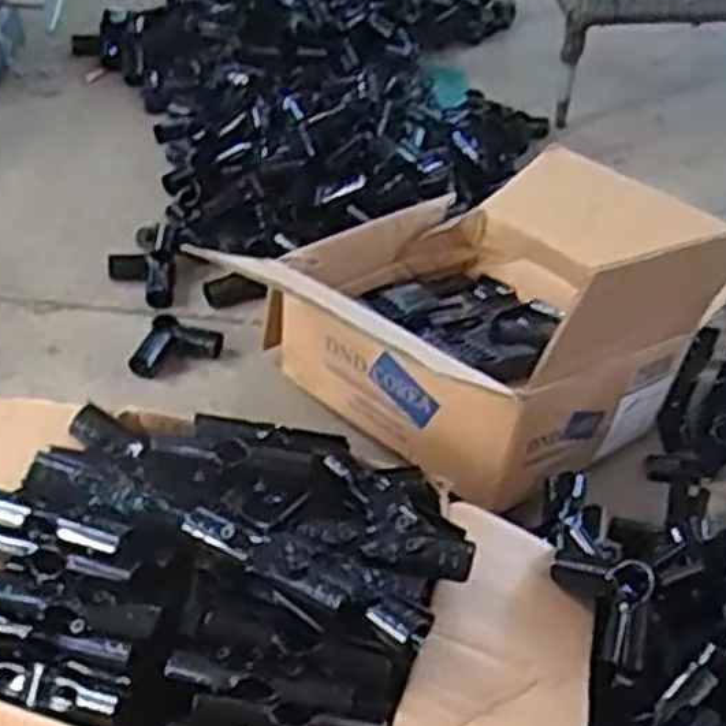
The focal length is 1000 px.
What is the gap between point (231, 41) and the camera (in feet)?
5.31

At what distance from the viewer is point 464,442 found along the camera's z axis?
913 millimetres

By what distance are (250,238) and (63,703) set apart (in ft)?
2.29

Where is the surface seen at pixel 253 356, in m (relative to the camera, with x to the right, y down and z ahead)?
(-0.127, -0.007, 1.156)

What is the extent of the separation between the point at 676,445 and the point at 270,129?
67.7 cm

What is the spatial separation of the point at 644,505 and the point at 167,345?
0.56 m

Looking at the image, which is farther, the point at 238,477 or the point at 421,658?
the point at 238,477

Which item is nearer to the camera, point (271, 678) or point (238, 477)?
point (271, 678)

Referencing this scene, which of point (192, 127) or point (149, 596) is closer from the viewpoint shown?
point (149, 596)

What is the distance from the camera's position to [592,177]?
3.924 ft

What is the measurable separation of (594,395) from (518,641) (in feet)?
0.91

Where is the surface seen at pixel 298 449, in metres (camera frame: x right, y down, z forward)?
(-0.052, 0.070, 0.810)

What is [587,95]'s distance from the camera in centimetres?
164.6

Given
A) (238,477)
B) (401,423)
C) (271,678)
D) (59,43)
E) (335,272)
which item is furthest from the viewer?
(59,43)

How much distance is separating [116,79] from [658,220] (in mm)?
891

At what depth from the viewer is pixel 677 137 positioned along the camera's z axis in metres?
1.64

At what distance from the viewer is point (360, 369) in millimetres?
997

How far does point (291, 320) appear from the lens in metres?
1.09

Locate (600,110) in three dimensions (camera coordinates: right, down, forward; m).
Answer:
(0.384, -0.407, 1.653)

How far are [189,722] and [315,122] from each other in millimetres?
893

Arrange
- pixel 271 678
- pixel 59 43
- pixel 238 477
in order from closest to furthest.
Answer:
pixel 271 678 < pixel 238 477 < pixel 59 43

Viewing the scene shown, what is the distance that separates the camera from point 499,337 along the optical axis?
3.550 ft

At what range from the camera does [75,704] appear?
667mm
